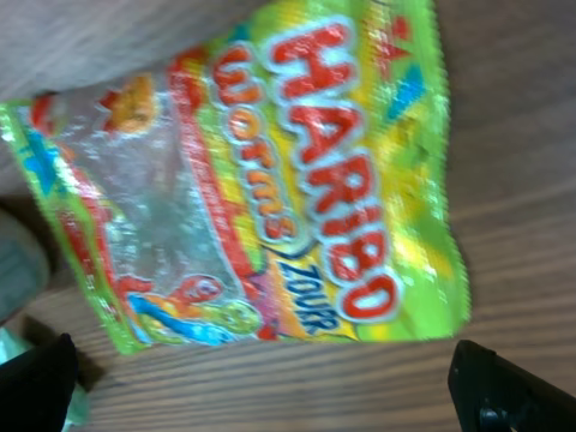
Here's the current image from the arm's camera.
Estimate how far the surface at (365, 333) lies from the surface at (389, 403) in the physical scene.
7.7 cm
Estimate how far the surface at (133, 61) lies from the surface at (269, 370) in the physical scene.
17.1 cm
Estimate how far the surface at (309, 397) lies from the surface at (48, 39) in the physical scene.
22.1 cm
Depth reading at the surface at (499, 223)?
15.1 cm
